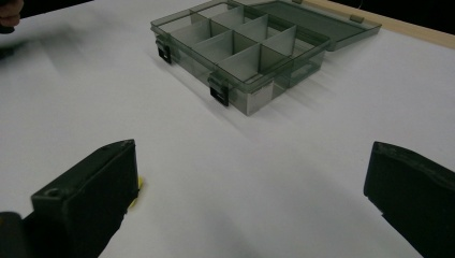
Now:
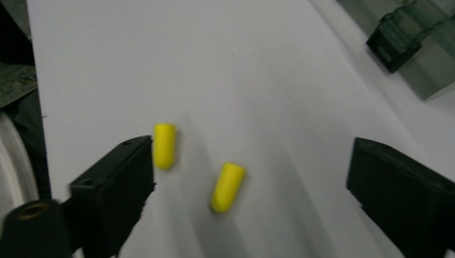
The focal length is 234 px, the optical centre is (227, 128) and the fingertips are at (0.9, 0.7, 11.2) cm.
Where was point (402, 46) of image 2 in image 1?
[220, 90]
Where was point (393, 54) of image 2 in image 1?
[221, 95]
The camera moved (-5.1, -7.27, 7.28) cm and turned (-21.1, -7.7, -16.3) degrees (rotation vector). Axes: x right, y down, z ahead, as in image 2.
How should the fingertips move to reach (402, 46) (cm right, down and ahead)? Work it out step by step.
In image 1: (220, 90)
Lens distortion: small
With the camera's turn undone = (220, 90) rotated by (21.1, 7.7, 16.3) degrees = (279, -4)
Disparity in x = 279 − 402 = -123 px
Pixels from centre = 279 − 227 = 52 px
Depth = (focal length × move right − pixels from centre × move ahead) / disparity = (234 × (-5.1) − 52 × 7.28) / (-123) = (-1193.4 − 378.56) / (-123) = -1571.96 / (-123) = 12.8 cm
Right of the camera = (x − centre x) × depth / focal length = (402 − 227) × 12.8 / 234 = 9.6 cm
Down from the camera = (y − centre y) × depth / focal length = (46 − 128) × 12.8 / 234 = -4.5 cm
Offset = (right, down, depth) − fingertips = (9.6, -4.5, 12.8) − (0.9, 0.7, 11.2) = (8.7, -5.2, 1.6) cm
Between the fingers? no
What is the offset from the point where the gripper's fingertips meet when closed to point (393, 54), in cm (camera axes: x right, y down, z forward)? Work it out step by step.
In image 1: (221, 95)
Lens distortion: small
With the camera's turn undone = (221, 95) rotated by (21.1, 7.7, 16.3) degrees = (278, 2)
Disparity in x = 278 − 393 = -115 px
Pixels from centre = 278 − 227 = 51 px
Depth = (focal length × move right − pixels from centre × move ahead) / disparity = (234 × (-5.1) − 51 × 7.28) / (-115) = (-1193.4 − 371.28) / (-115) = -1564.68 / (-115) = 13.6 cm
Right of the camera ≈ 9.8 cm
Down from the camera ≈ -4.4 cm
Offset = (right, down, depth) − fingertips = (9.8, -4.4, 13.6) − (0.9, 0.7, 11.2) = (8.9, -5.1, 2.4) cm
Between the fingers? no
